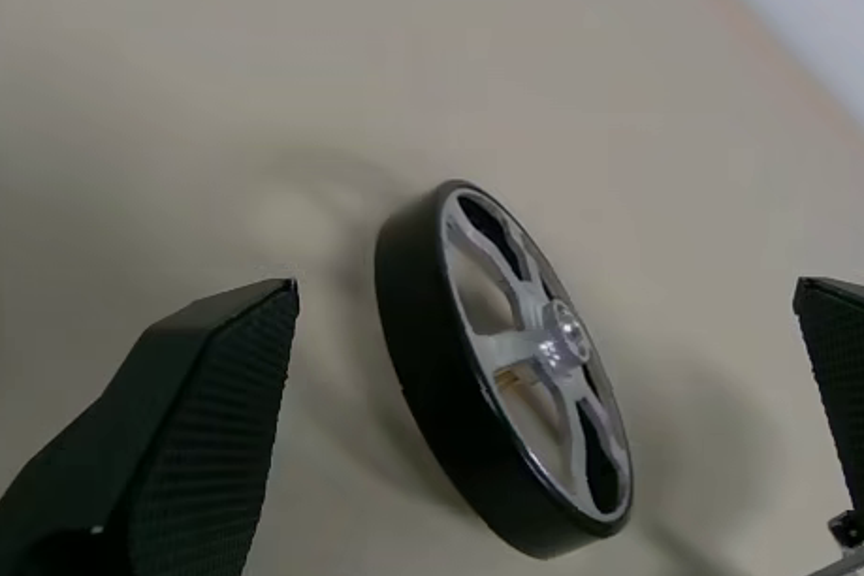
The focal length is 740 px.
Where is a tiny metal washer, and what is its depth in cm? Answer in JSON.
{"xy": [531, 456], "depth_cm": 13.4}
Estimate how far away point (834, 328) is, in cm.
9.2
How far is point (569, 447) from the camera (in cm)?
15.7
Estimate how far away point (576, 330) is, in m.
0.17
